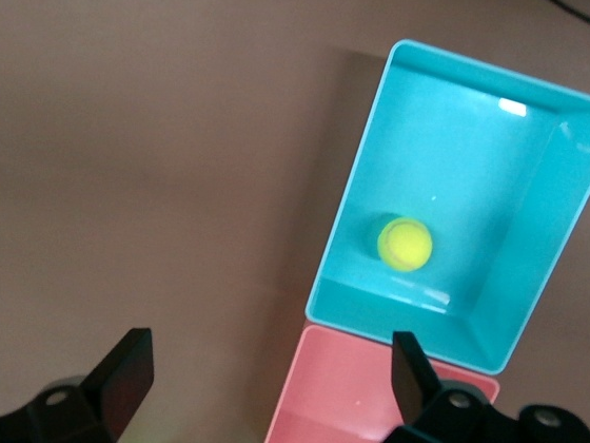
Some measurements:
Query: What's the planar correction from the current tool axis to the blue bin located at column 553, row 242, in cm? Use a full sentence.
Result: To center the blue bin located at column 553, row 242 on the tool axis, the gripper moves 28.6 centimeters to the right and 2.7 centimeters down.
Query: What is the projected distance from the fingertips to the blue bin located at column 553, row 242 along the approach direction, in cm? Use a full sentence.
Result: Along where the gripper points, the separation between its tips and the blue bin is 27.2 centimeters.
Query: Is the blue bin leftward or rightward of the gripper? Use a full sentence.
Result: To reach the blue bin, the hand has to go right.
